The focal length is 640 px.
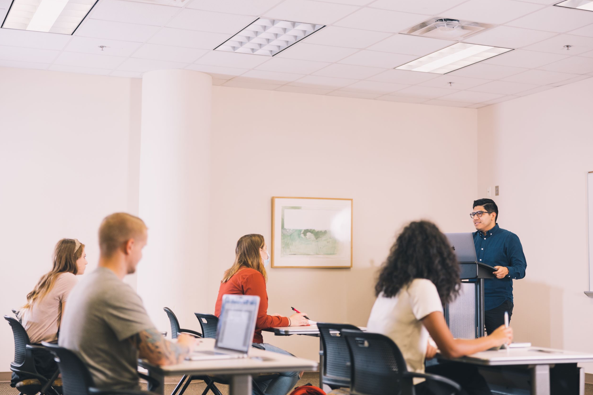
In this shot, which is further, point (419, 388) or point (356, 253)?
point (356, 253)

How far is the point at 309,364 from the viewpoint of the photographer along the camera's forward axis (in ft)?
8.93

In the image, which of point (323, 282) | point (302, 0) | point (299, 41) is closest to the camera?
point (302, 0)

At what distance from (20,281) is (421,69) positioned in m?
4.63

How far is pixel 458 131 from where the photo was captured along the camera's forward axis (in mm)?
8343

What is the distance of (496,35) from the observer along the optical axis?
18.2 feet

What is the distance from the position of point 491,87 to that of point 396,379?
517cm

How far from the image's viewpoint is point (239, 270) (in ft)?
15.1

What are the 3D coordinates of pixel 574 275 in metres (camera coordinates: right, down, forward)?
(2.98, 0.83, 6.85)

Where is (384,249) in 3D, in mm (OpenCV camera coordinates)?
(1080, 641, 7887)

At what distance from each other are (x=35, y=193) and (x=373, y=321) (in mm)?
4643

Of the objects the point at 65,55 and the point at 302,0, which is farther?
the point at 65,55

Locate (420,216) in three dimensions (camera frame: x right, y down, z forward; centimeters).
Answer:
(157, 24, 809)

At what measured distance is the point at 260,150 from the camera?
7.41m

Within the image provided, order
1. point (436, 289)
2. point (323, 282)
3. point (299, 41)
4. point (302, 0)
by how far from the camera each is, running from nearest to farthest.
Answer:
point (436, 289) → point (302, 0) → point (299, 41) → point (323, 282)

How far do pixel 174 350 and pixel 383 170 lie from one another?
561 centimetres

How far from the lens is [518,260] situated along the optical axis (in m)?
5.74

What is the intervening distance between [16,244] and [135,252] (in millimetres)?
4285

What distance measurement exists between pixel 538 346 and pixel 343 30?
14.1 ft

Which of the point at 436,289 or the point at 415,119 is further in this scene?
the point at 415,119

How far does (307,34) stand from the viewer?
5590 millimetres

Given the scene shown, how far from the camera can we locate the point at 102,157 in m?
6.83

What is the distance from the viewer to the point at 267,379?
4.30 m
